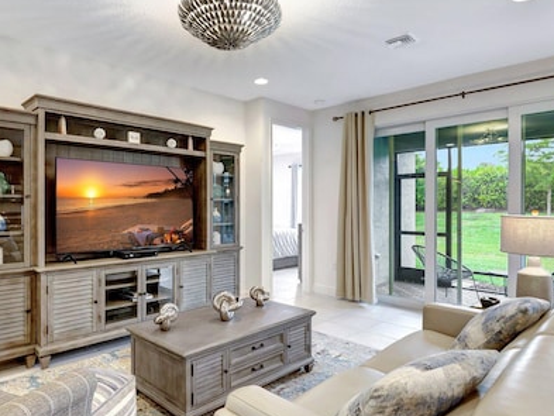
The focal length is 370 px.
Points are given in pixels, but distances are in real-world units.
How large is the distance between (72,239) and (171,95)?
201 cm

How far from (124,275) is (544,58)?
14.8 feet

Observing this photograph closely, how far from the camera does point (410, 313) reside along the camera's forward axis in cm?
465

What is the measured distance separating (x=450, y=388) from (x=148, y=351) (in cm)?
181

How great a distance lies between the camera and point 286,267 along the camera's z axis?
315 inches

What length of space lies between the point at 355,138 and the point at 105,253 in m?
3.45

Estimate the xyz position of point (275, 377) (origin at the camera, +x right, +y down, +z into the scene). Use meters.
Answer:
(-0.02, 1.18, 2.58)

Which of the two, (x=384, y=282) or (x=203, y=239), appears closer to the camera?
(x=203, y=239)

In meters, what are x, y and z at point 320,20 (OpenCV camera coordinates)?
(0.32, -1.45, 2.96)

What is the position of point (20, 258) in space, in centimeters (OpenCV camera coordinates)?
(-205, 40, 273)

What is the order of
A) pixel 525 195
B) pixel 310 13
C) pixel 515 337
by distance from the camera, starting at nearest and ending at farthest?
pixel 515 337 → pixel 310 13 → pixel 525 195

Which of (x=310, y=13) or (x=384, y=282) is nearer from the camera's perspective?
(x=310, y=13)

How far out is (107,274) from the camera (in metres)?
3.17

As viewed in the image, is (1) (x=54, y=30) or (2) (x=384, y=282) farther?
(2) (x=384, y=282)

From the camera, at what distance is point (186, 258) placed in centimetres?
382

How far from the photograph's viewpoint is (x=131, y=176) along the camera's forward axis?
3.64 m

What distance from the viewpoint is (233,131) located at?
498 cm

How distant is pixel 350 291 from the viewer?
5.11m

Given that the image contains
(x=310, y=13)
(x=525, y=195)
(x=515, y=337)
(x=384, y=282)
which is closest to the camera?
(x=515, y=337)

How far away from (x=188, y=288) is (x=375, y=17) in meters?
2.97

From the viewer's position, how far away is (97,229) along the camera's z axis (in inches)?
131

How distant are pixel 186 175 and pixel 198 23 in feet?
6.99

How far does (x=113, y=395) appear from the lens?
172 cm
